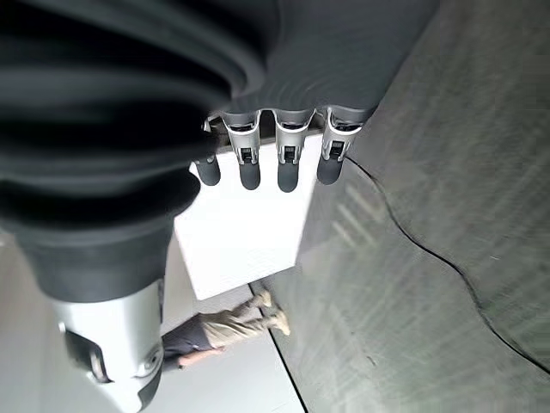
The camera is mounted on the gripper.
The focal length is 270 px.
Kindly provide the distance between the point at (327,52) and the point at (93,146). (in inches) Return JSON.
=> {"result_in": 2.7}
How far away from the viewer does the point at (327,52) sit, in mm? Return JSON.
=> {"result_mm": 79}
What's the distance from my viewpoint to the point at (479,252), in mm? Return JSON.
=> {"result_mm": 669}
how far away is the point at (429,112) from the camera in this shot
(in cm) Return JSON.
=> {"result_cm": 68.2}
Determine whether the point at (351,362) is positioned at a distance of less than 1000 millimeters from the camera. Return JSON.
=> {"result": false}
